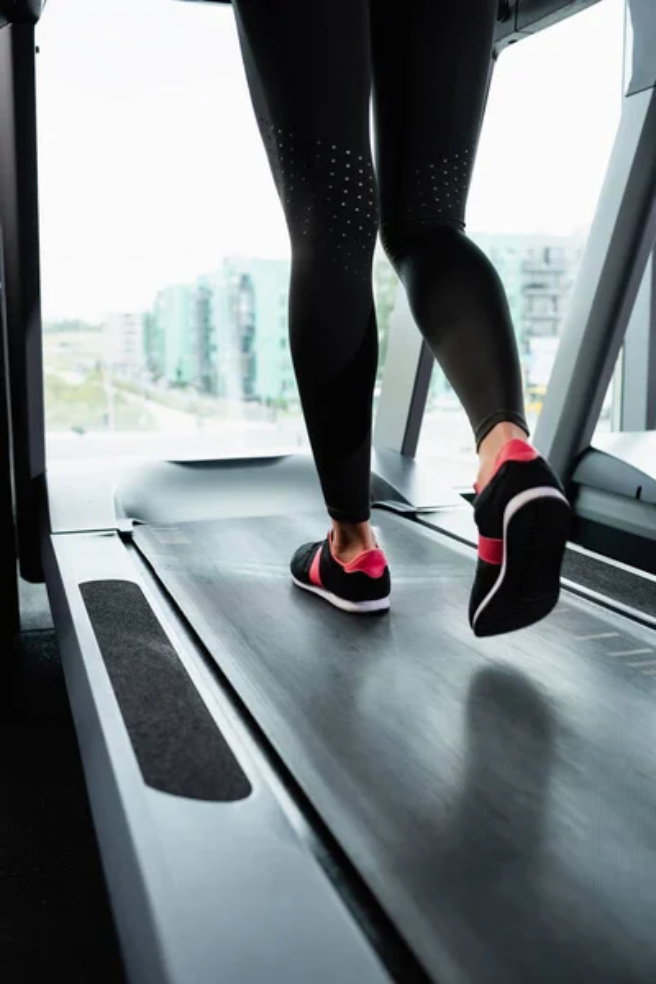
Operator: Say the depth of the black plastic panel seen at (159, 699). Use feet.
Robot: 5.2
Operator: Say the depth of the black and pink sneaker seen at (519, 543). Use feet.
Robot: 5.2
Operator: 0.1 feet: is the black and pink sneaker seen at (519, 543) wider than that?
Robot: Yes
